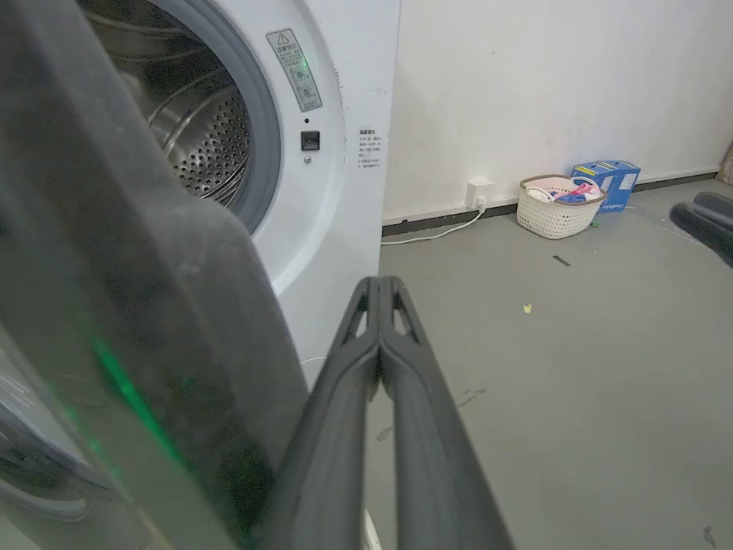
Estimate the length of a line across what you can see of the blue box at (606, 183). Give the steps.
True size ≈ 20.5 cm
Opposite edges: (605, 161), (608, 211)
Apparent size = √((608 − 605)² + (211 − 161)²) = 50 px
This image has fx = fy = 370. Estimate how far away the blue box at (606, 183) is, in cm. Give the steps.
Distance from the camera = focal length × true size ÷ apparent size = 370 × 20.5 ÷ 50 = 151.7 cm
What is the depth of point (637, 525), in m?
0.56
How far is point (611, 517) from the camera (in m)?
0.56
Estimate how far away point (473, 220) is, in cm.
136.2
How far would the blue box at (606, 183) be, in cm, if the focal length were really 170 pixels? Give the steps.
Distance from the camera = focal length × true size ÷ apparent size = 170 × 20.5 ÷ 50 = 69.7 cm
